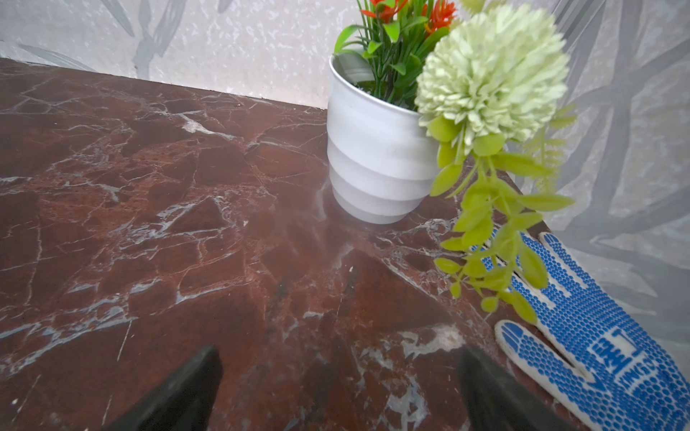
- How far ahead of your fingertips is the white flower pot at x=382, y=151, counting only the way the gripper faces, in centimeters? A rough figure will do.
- Roughly 11 cm ahead of the tips.
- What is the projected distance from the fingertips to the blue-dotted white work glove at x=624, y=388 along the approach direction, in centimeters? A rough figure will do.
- Around 4 cm to go.
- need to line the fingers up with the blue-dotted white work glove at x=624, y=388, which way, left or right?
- right
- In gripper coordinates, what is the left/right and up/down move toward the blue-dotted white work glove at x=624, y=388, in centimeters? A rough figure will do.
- Move the gripper 20 cm to the right and 9 cm down.
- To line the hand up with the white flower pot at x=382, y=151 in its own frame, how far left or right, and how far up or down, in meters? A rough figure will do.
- Aligning the claw with the white flower pot at x=382, y=151 in the tool frame takes 0.03 m to the right and 0.05 m up.
